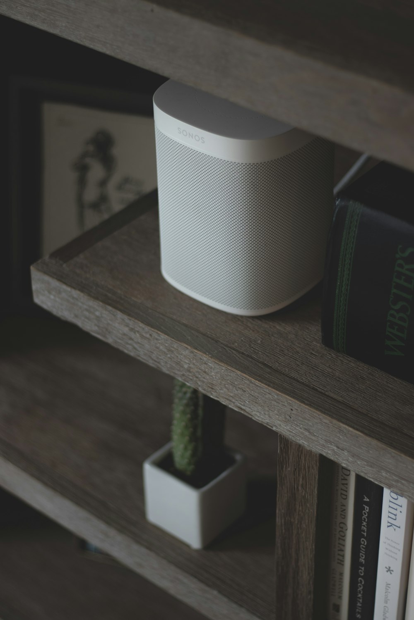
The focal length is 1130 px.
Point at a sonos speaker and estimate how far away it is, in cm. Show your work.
Location: (239, 203)
Edges: (191, 87), (280, 307)
Span in the image = sqrt((280 - 191)^2 + (307 - 87)^2) = 237 px
Physical span: about 16.3 cm
Depth = focal length * physical span / span in the image = 1130 * 16.3 / 237 = 77.7 cm
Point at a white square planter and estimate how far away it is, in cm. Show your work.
Location: (193, 501)
Edges: (145, 498), (244, 503)
Span in the image = sqrt((244 - 145)^2 + (503 - 498)^2) = 99 px
Physical span: about 8.7 cm
Depth = focal length * physical span / span in the image = 1130 * 8.7 / 99 = 99.3 cm
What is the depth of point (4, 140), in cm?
117.3
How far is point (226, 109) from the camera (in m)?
0.763
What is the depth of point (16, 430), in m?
1.115
